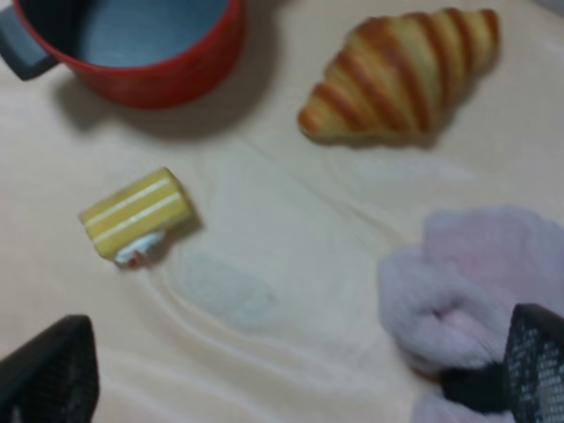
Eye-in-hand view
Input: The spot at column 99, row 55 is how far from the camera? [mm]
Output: 387 millimeters
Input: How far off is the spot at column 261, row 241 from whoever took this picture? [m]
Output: 0.363 meters
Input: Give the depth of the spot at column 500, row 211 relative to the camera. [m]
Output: 0.289 meters
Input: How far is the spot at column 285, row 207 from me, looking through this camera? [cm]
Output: 36.7 centimeters
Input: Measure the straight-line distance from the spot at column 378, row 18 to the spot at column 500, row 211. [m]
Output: 0.153 meters
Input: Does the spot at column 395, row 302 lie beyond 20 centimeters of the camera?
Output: Yep
